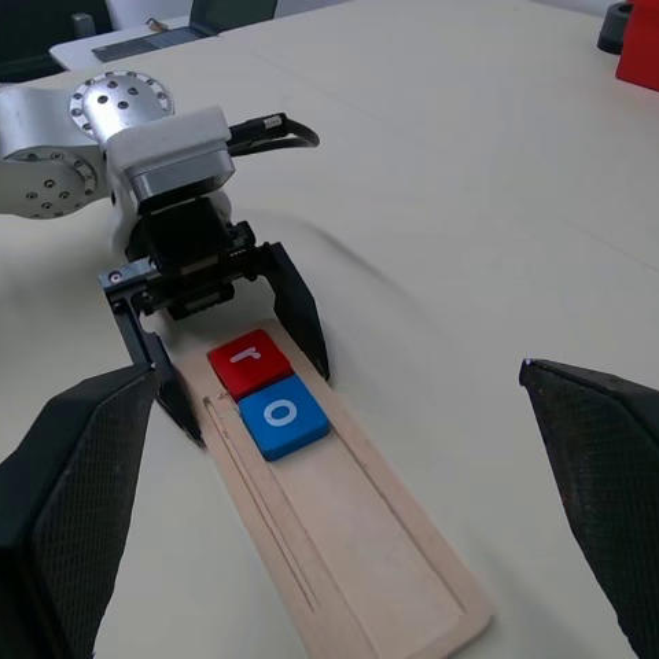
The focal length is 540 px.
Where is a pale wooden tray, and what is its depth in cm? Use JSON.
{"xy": [371, 584], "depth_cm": 19.0}
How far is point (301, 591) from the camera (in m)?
0.192
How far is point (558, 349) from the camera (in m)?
0.270
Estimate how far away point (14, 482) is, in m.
0.062
